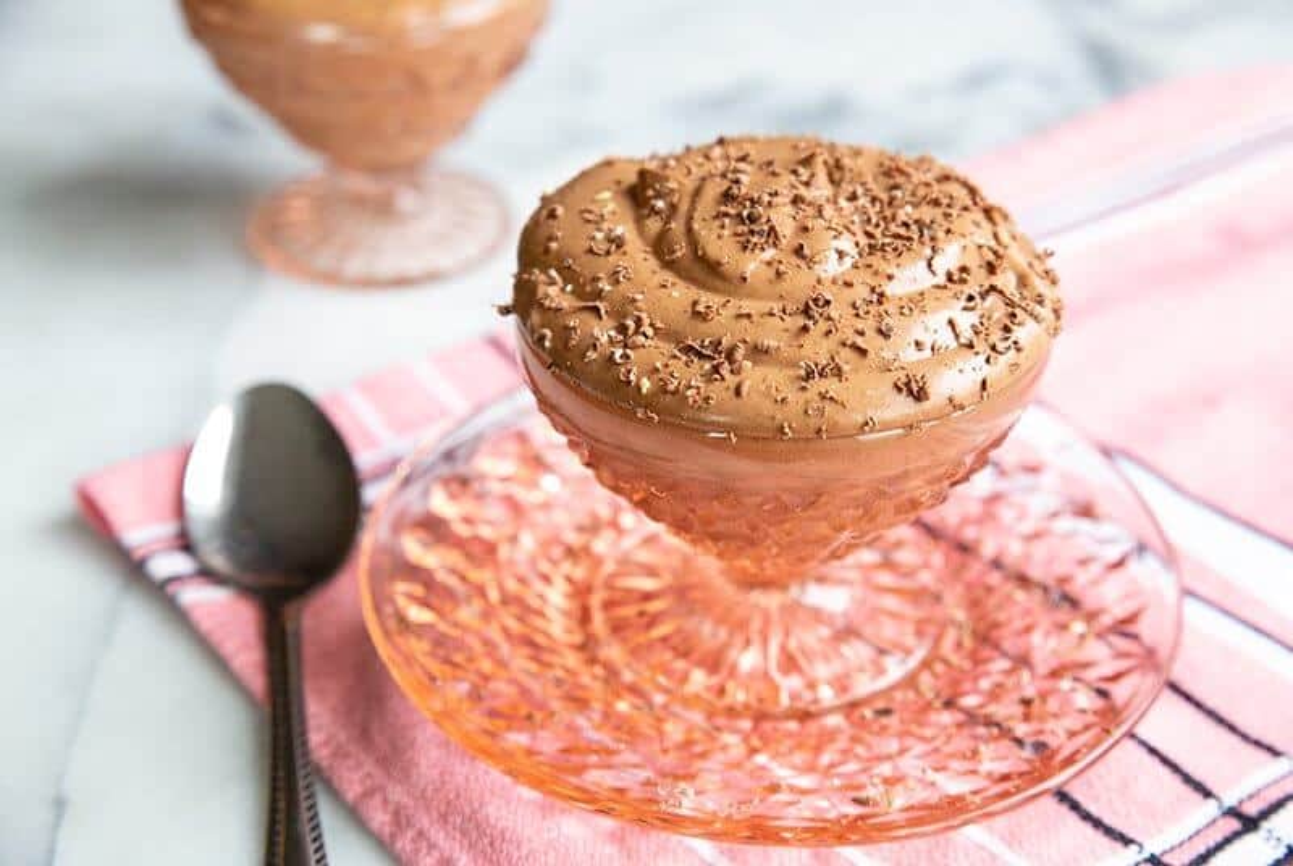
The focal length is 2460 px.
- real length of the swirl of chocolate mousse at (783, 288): 9.2 centimeters
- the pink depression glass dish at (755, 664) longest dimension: 14.7 centimeters
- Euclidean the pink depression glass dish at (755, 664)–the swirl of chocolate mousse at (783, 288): 7.6 centimeters
